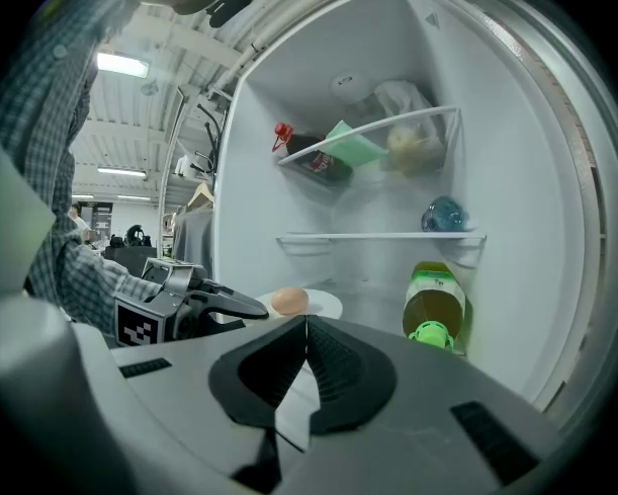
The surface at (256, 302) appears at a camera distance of 21.1 cm.
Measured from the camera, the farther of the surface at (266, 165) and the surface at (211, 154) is the surface at (211, 154).
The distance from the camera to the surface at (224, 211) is 28.1 cm.
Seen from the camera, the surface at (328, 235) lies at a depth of 28.4 cm.
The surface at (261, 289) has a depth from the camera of 35.6 cm.
